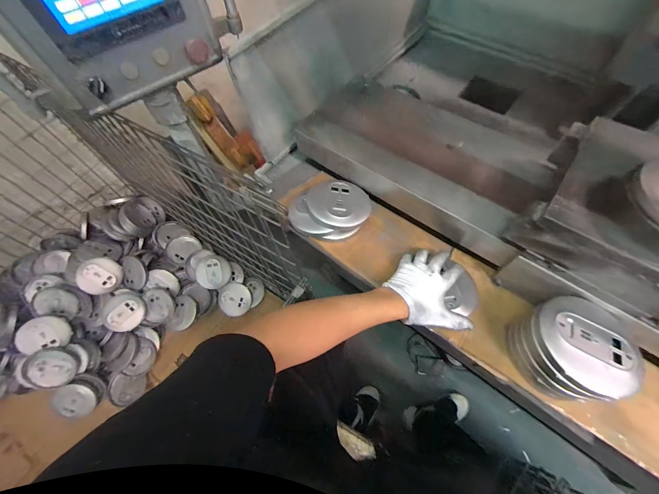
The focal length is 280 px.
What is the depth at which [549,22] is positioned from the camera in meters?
0.758

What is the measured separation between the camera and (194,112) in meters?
1.192

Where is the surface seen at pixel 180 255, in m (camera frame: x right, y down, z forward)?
(-0.585, 0.033, 1.110)

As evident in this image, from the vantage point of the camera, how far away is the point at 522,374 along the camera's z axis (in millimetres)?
443

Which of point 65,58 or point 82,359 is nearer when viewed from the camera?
point 65,58

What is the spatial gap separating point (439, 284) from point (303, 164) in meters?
0.433

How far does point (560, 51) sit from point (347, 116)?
2.156 feet

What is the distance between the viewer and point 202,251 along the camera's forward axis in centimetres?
111.2

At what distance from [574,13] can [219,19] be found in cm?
86.7

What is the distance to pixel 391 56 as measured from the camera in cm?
88.8

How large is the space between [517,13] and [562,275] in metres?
0.787

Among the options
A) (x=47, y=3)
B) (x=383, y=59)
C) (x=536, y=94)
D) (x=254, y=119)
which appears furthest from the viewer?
(x=383, y=59)

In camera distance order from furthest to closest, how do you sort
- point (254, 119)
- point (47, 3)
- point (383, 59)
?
point (383, 59), point (254, 119), point (47, 3)

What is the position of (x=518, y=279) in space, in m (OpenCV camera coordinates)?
(0.328, 0.057, 0.492)

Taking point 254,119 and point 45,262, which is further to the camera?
point 45,262

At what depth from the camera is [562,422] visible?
41.3 cm

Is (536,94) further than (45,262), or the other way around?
(45,262)

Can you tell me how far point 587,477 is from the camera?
975mm

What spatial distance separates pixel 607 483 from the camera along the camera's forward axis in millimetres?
928

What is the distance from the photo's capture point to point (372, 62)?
2.744ft

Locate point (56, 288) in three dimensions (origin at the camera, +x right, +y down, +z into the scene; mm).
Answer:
(-845, 128, 877)

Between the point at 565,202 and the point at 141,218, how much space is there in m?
1.276

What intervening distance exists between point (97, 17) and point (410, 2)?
30.77 inches
